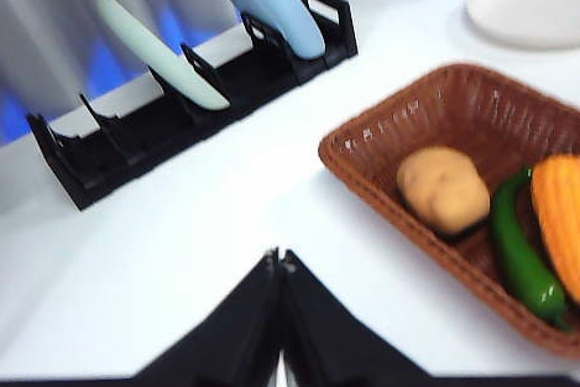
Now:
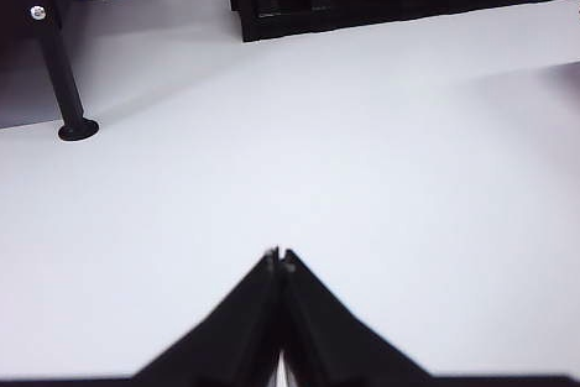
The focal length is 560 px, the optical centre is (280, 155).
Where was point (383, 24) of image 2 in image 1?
[190, 148]
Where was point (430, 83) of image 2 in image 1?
[237, 217]
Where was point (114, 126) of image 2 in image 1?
[2, 363]
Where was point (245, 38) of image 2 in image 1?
[80, 207]
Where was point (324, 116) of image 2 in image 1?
[166, 288]
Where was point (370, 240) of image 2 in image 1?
out of view
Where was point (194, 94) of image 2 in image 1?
[56, 296]
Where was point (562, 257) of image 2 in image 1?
hidden
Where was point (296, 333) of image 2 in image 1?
on the gripper
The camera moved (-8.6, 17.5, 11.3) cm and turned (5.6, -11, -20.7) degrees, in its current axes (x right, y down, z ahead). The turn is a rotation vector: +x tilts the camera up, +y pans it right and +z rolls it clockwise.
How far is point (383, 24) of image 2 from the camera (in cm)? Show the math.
Match in image 1: (190, 148)
Lens distortion: small
With the camera's turn undone = (190, 148) rotated by (-5.6, 11, 20.7) degrees = (294, 190)
Shift in y = 190 − 24 = 166 px
Pixels from centre = 190 − 155 = 35 px
Depth = (focal length × move down − pixels from centre × move ahead) ÷ shift = (560 × 17.5 − 35 × 11.3) ÷ 166 = (9800 − 395.5) ÷ 166 = 9404.5 ÷ 166 = 56.7 cm
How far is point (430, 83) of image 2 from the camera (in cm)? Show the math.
Match in image 1: (237, 217)
Lens distortion: small
With the camera's turn undone = (237, 217) rotated by (-5.6, 11, 20.7) degrees = (313, 272)
Shift in y = 272 − 83 = 189 px
Pixels from centre = 272 − 155 = 117 px
Depth = (focal length × move down − pixels from centre × move ahead) ÷ shift = (560 × 17.5 − 117 × 11.3) ÷ 189 = (9800 − 1322.1) ÷ 189 = 8477.9 ÷ 189 = 44.9 cm
